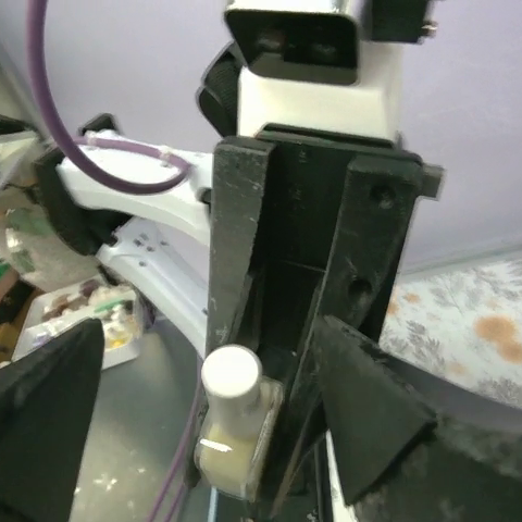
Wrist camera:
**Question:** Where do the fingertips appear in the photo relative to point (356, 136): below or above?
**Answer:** below

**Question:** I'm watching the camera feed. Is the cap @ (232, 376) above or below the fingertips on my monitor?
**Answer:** below

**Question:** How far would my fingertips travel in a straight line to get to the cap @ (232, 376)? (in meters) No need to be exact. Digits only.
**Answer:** 0.03

